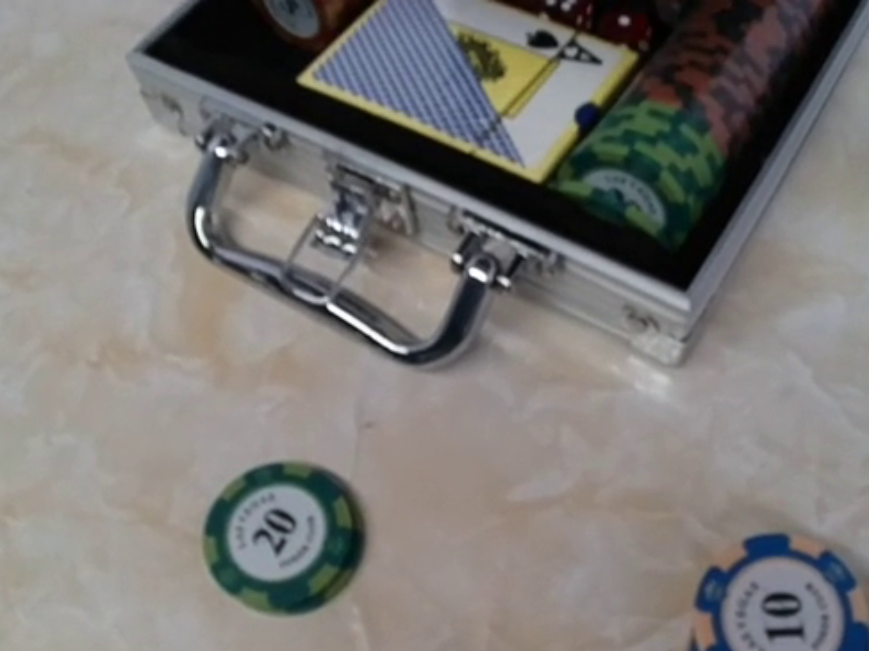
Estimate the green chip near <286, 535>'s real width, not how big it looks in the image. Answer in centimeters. 4.2 centimeters
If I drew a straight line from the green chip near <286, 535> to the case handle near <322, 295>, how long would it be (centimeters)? 7.1 centimeters
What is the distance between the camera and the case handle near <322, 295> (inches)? 10.2 inches
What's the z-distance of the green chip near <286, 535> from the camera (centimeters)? 23.3 centimeters
